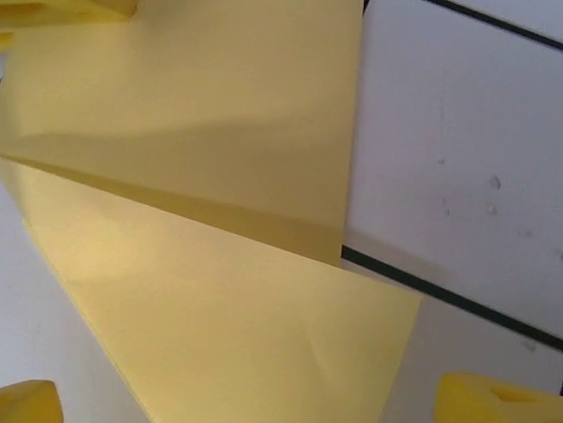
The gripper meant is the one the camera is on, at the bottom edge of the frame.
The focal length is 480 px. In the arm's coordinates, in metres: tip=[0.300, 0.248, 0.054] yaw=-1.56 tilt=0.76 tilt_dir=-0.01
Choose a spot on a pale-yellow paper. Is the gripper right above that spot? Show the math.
Pale-yellow paper: at (168, 144)
Where the gripper would land: (240, 394)
Error right in the image ≈ -0.021 m
Error up in the image ≈ 0.075 m
Image right, in the arm's axes = (cos(yaw), sin(yaw)) = (cos(-1.56), sin(-1.56)) = (0.011, -1.000)
Image up, in the arm's axes = (-sin(yaw), cos(yaw)) = (1.000, 0.011)
Move = error right * image right + error up * image up = -0.021 * (0.011, -1.000) + 0.075 * (1.000, 0.011) = (0.075, 0.022) m
Target = tip + move = (0.300, 0.248) + (0.075, 0.022) = (0.375, 0.270) m
Length of the move = sqrt(0.075^2 + 0.022^2) = 0.078 m
Lined up (within 0.02 m)? 0.078 >= 0.02, so no
